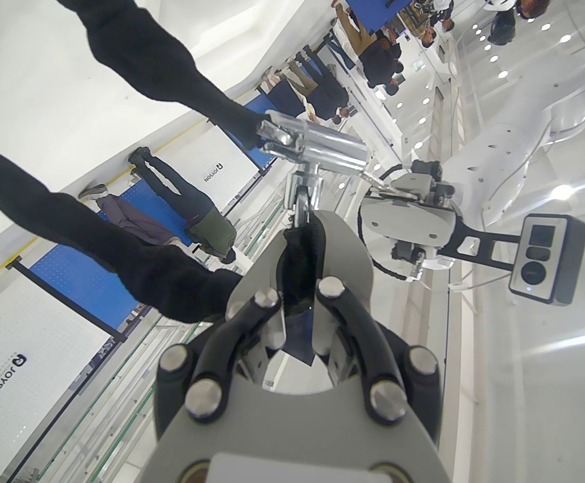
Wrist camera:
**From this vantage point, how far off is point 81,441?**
374.6 centimetres.

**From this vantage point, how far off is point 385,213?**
16.5 centimetres.

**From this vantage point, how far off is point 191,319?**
12.2 centimetres.

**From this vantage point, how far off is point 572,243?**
17.0 centimetres.

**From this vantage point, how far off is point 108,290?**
253.4 centimetres.

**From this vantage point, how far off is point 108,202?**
242.1 centimetres.

